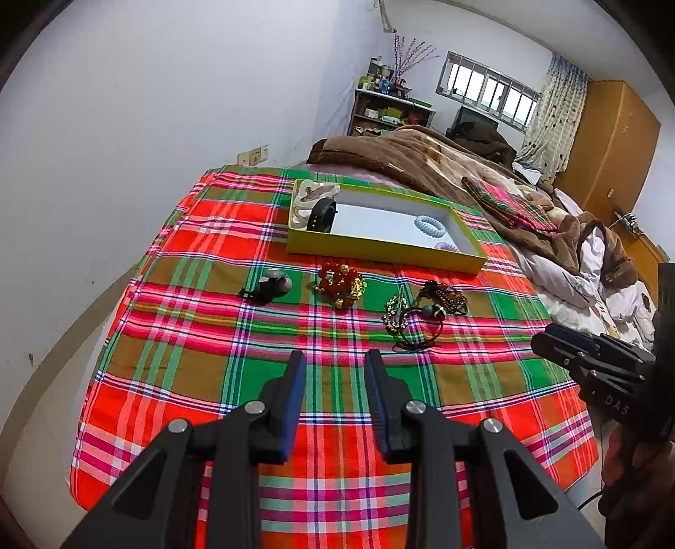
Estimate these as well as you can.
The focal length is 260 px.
Depth to the brown blanket @ (422, 156), please. Reply in plain English.
=> The z-distance from the camera to the brown blanket @ (422, 156) is 0.738 meters.
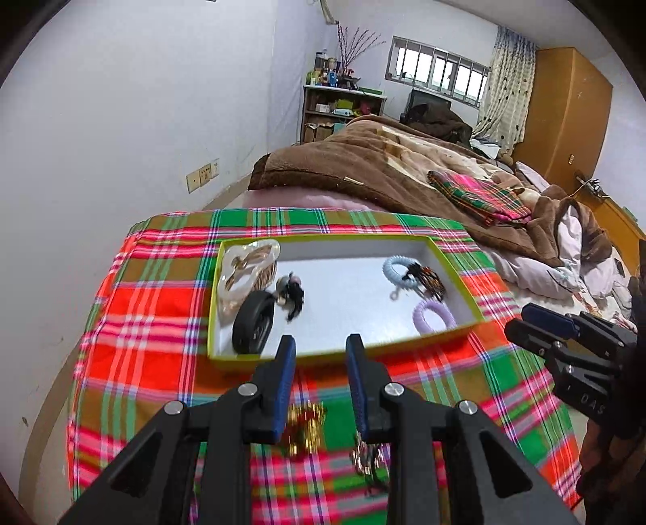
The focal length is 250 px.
Depth to the surface at (517, 340), please. Reply in plain English.
=> The z-distance from the camera to the surface at (517, 340) is 0.134 meters.
